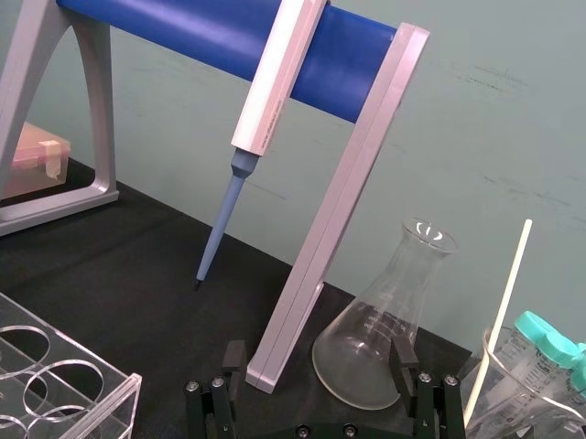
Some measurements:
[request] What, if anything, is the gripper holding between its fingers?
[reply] The gripper isn't holding anything.
[request] Tell me which of the spot at pixel (556, 180) and the hanging pipette at (266, 91) sits nearer to the lens.
[reply] That's the hanging pipette at (266, 91).
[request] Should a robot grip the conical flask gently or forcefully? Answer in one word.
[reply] Gently
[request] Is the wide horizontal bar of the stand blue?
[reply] Yes, it is blue.
